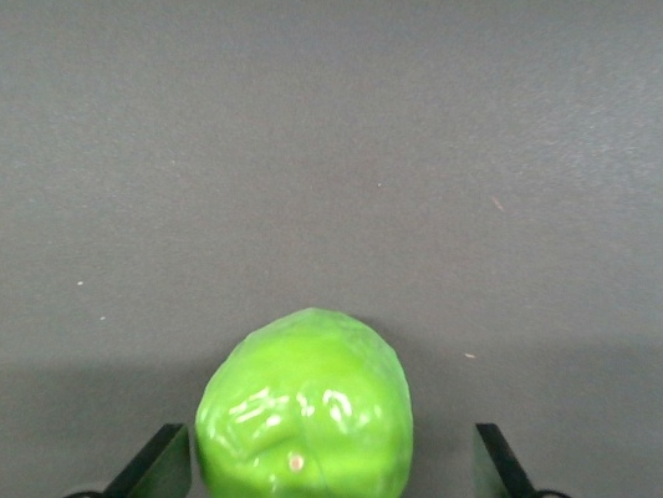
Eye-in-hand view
Measured in 3D, the distance from the spot at <531, 280> to the spot at <29, 308> is 21.3 centimeters.
Seen from the camera, of the apple at <305, 433> and the spot at <29, 308> the further one is the spot at <29, 308>.
Relative to the camera, the spot at <34, 32> sits at a depth of 21.2 centimeters.
The straight-line distance between the apple at <305, 433> and the spot at <34, 32> is 20.1 centimeters.
The distance between the camera and the spot at <531, 280> comes out to 19.9 centimeters.
Seen from the camera, the spot at <45, 152> lies at a depth of 21.0 centimeters.
The camera sees the spot at <96, 299> at a depth of 20.6 centimeters.
Seen from the camera, the spot at <13, 230> lies at a depth of 20.9 centimeters.
